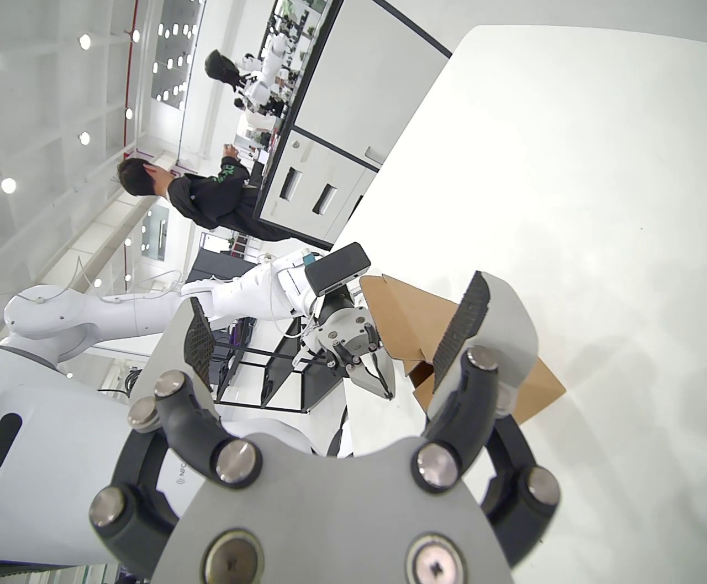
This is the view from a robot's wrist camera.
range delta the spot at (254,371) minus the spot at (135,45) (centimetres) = -60.2
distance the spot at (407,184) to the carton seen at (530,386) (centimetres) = 40.2
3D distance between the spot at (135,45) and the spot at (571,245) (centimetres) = 698.7
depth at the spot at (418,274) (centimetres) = 40.2
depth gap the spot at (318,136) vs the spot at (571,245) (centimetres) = 54.5
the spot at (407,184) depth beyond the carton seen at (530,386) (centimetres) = 29.8
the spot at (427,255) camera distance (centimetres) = 39.5
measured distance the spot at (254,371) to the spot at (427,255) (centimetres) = 376.2
